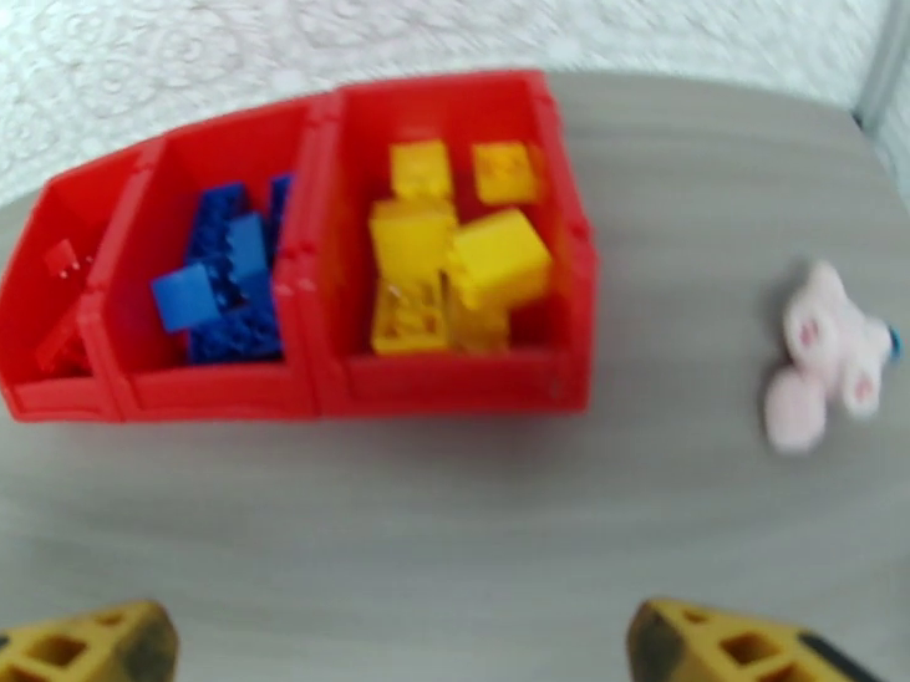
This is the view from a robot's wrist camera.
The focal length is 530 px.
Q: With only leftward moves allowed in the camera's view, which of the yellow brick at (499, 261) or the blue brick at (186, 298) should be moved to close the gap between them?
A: The yellow brick
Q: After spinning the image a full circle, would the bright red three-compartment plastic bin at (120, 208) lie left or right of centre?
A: Left
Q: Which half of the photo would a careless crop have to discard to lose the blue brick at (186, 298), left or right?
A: Left
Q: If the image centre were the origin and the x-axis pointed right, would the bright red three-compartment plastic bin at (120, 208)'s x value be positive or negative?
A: Negative
